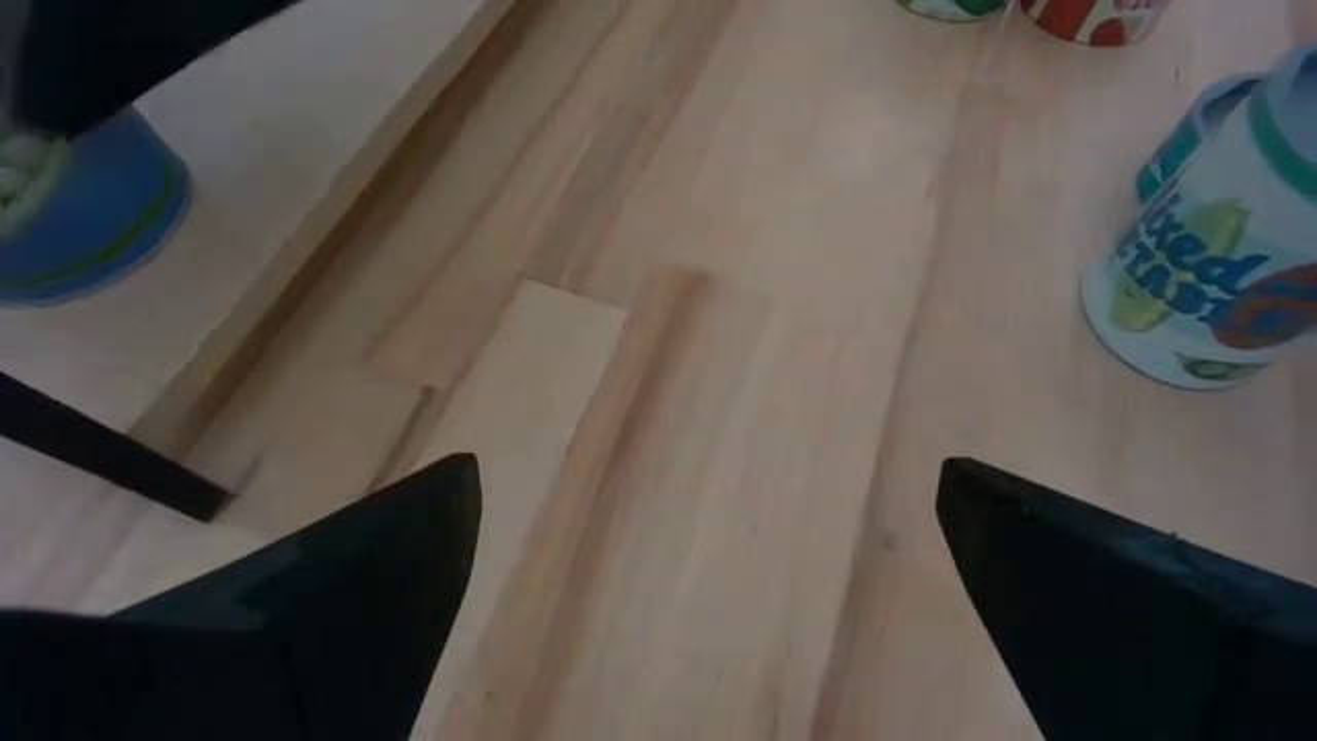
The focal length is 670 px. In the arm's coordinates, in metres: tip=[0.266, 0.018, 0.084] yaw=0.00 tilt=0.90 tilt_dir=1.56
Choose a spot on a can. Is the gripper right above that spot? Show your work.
Can: pixel (1200, 295)
Spot straight below the gripper: (693, 616)
Error right in the picture ≈ 0.148 m
Error up in the picture ≈ 0.080 m
Picture right, in the arm's axes = (cos(yaw), sin(yaw)) = (cos(0.00), sin(0.00)) = (1.000, 0.000)
Picture up, in the arm's axes = (-sin(yaw), cos(yaw)) = (0.000, 1.000)
Move = error right × picture right + error up × picture up = 0.148 × (1.000, 0.000) + 0.080 × (0.000, 1.000) = (0.148, 0.080) m
New position = tip + move = (0.266, 0.018) + (0.148, 0.080) = (0.414, 0.098) m
Length of the move = √(0.148² + 0.080²) = 0.168 m
Lined up (within 0.02 m)? 0.168 ≥ 0.02, so no
